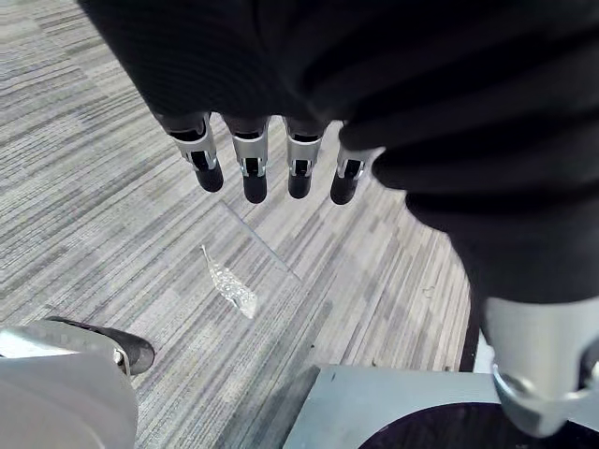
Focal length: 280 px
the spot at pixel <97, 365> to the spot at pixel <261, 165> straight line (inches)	8
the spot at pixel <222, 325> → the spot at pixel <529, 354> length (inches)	23
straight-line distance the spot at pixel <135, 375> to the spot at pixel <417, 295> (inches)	34
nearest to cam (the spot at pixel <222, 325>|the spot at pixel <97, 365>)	spot at pixel <97, 365>
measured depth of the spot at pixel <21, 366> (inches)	7
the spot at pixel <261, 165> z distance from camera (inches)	6
